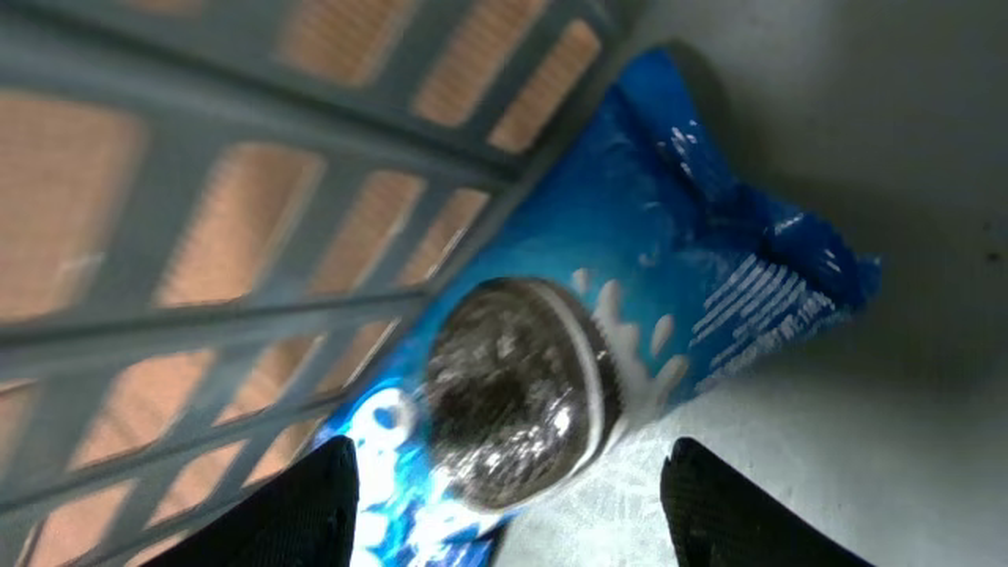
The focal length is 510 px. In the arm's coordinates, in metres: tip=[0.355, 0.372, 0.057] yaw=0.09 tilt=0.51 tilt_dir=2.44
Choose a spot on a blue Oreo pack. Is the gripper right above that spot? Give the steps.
Blue Oreo pack: pixel (709, 273)
Where the gripper would land: (516, 452)
Offset right in the picture ≈ 0.034 m
Offset up in the picture ≈ 0.037 m
Picture right, in the arm's axes = (cos(yaw), sin(yaw)) = (cos(0.09), sin(0.09)) = (0.996, 0.090)
Picture up, in the arm's axes = (-sin(yaw), cos(yaw)) = (-0.090, 0.996)
Move = offset right · picture right + offset up · picture up = 0.034 · (0.996, 0.090) + 0.037 · (-0.090, 0.996) = (0.031, 0.040) m
Goal = tip + move = (0.355, 0.372) + (0.031, 0.040) = (0.386, 0.412) m
Distance to move = √(0.031² + 0.040²) = 0.051 m
Lined up (within 0.02 m)? 0.051 ≥ 0.02, so no
